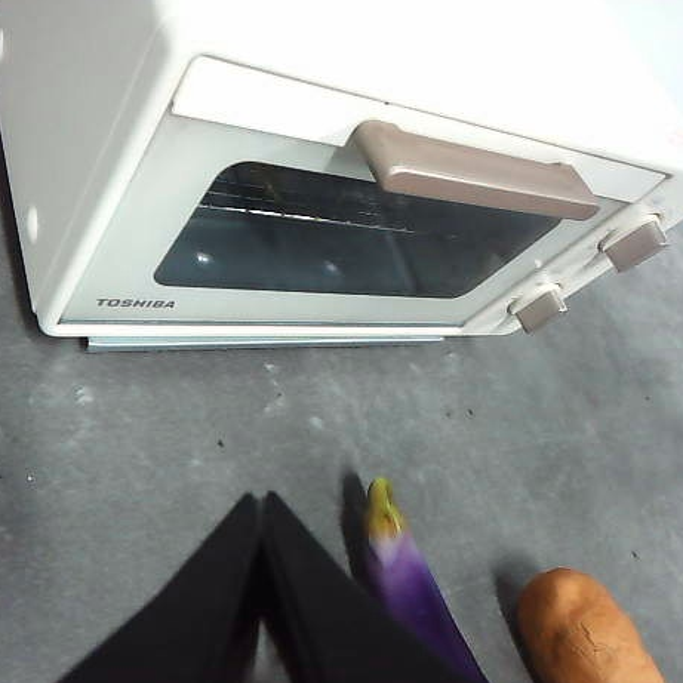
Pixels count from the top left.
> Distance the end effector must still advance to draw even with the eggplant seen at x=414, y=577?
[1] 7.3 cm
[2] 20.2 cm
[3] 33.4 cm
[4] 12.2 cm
2
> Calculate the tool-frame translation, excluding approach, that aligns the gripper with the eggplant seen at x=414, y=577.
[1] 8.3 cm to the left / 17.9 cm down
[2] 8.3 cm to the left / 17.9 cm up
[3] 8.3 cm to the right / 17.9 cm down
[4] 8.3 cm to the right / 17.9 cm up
3
